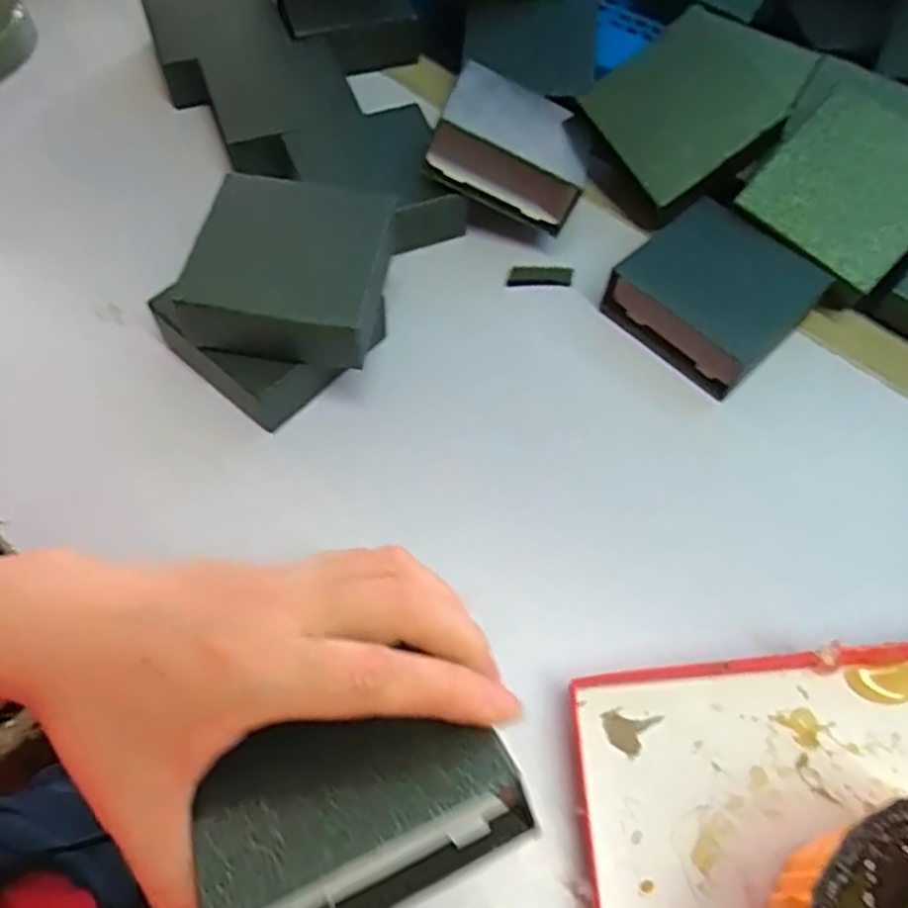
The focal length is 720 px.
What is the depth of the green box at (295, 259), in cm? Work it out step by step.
Edges: (174, 284), (379, 318)
True span ~ 10.7 cm
Span in pixels = sqrt((379 - 174)**2 + (318 - 284)**2) = 208 px
Depth = focal length * true span / span in pixels = 720 * 10.7 / 208 = 37.0 cm
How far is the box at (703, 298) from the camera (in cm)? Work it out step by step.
Edges: (646, 240), (780, 343)
True span ~ 9.8 cm
Span in pixels = sqrt((780 - 646)**2 + (343 - 240)**2) = 169 px
Depth = focal length * true span / span in pixels = 720 * 9.8 / 169 = 41.8 cm
